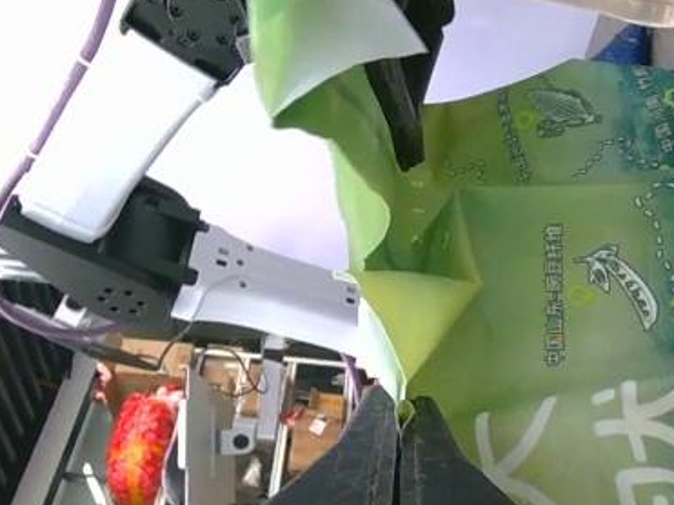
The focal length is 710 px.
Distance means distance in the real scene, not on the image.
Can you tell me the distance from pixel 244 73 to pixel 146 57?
0.432 metres

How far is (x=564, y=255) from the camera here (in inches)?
7.11

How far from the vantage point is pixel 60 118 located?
0.414 metres

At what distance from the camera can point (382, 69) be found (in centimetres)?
18.3

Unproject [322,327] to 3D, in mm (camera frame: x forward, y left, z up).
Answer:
(559, 11, -59)

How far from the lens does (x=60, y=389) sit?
3.597m

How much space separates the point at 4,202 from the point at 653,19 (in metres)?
0.424

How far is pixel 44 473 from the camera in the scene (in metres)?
3.390

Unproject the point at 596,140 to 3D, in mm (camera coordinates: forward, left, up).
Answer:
(211, -78, 34)

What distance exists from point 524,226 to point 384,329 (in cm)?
6.5

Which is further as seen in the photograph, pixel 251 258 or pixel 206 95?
pixel 251 258

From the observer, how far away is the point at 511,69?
0.782 meters

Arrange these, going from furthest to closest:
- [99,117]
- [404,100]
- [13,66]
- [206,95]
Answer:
1. [13,66]
2. [99,117]
3. [206,95]
4. [404,100]

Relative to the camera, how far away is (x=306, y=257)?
939 millimetres

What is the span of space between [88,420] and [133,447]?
1.365 metres

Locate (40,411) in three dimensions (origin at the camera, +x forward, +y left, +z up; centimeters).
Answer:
(355.2, 142.9, -77.7)

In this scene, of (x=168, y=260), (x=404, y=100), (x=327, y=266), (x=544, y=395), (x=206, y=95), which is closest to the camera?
(x=544, y=395)

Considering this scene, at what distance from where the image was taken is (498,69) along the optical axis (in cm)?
78.4

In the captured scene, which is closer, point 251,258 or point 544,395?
point 544,395

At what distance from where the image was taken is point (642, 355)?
0.166 meters

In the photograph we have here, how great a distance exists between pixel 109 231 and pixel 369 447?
1.423 ft

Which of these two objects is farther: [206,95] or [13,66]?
[13,66]

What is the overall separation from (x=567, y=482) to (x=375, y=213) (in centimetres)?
7.4
